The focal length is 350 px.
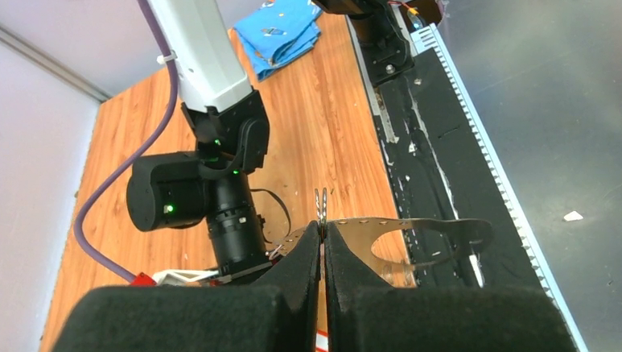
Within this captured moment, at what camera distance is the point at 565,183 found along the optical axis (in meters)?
0.356

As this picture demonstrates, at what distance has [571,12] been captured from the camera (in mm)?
434

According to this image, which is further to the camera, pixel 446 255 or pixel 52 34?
pixel 52 34

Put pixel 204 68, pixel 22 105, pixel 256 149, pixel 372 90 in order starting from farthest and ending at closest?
pixel 22 105, pixel 372 90, pixel 256 149, pixel 204 68

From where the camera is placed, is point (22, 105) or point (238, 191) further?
point (22, 105)

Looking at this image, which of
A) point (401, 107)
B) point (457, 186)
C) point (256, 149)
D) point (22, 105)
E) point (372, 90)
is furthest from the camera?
point (22, 105)

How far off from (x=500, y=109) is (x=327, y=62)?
0.981 feet

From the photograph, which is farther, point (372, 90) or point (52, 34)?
point (52, 34)

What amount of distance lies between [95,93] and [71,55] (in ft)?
0.379

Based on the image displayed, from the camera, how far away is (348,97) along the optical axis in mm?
553

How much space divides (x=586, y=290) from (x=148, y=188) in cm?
41.5

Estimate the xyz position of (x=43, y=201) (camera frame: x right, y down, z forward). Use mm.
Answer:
(-589, 57, 777)

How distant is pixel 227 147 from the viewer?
0.354 m

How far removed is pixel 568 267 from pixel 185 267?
20.37 inches

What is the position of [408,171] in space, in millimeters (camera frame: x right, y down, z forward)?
(128, -6, 451)

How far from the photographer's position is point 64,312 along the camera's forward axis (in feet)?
2.183

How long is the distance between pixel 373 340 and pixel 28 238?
918 millimetres

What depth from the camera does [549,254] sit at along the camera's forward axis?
335 millimetres

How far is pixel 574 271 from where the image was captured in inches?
12.61

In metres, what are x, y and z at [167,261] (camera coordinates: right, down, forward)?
(-0.242, 0.144, 0.591)

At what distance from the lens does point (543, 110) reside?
399 millimetres

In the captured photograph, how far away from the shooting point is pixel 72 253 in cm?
73.6

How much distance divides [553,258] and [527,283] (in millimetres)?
37
